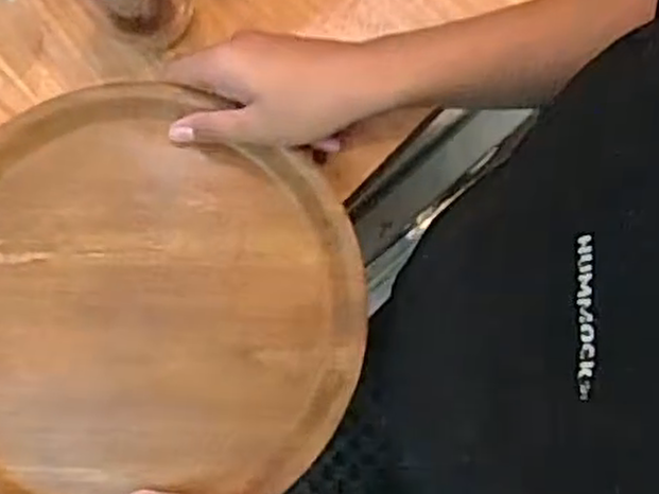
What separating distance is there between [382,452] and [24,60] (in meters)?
0.38

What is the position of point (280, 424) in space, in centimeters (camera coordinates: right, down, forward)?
(-3.1, 11.4, 51.1)

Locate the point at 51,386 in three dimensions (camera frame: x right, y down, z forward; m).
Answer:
(-0.180, 0.090, 0.512)

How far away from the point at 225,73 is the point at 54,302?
7.37 inches

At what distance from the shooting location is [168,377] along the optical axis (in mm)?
518

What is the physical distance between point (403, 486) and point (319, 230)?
0.17 meters

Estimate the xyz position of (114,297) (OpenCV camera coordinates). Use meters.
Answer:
(-0.142, 0.033, 0.522)

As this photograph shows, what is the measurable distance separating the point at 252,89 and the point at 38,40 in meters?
0.19

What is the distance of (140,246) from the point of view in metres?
0.53

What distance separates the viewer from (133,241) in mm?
528

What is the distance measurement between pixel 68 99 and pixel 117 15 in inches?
2.54

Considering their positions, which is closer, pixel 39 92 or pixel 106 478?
pixel 106 478

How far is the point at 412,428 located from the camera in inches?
20.63

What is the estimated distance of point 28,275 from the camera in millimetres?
520

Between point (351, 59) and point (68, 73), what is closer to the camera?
point (351, 59)

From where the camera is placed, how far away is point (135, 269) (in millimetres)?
523

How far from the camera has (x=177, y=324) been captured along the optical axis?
52.2cm

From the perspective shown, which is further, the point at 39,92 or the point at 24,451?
the point at 39,92

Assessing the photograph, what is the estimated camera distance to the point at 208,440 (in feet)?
1.69

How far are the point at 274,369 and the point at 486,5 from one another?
1.006 feet

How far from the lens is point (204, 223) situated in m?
0.53
